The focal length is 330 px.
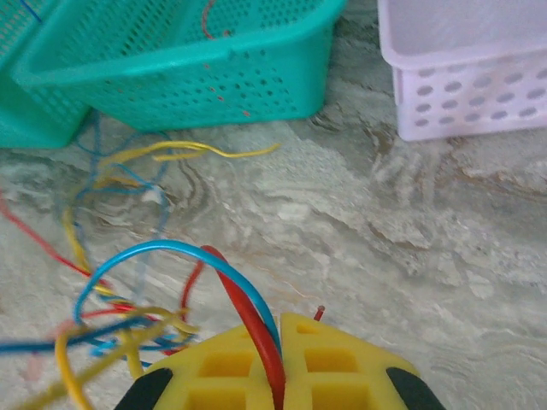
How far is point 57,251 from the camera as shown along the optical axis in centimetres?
30.2

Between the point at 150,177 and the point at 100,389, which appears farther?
the point at 150,177

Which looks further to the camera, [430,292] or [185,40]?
[185,40]

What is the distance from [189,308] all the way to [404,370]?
0.19 metres

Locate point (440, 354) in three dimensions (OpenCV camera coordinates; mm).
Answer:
(89, 80, 177)

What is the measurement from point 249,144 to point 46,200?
0.23m

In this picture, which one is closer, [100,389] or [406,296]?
[406,296]

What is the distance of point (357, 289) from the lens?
0.21m

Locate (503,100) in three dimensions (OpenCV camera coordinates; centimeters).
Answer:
(13.4, -6.2, 19.4)

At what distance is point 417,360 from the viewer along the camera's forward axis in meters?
0.18

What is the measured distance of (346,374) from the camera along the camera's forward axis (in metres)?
0.06

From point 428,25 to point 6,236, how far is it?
45.0cm

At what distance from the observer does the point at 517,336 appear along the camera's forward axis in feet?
0.56

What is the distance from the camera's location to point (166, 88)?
0.805ft

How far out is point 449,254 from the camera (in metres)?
0.20

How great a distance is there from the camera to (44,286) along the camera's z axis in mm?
287

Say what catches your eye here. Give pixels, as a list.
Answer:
- red cable (245, 312)
- blue cable (162, 245)

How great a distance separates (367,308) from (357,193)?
0.08 m
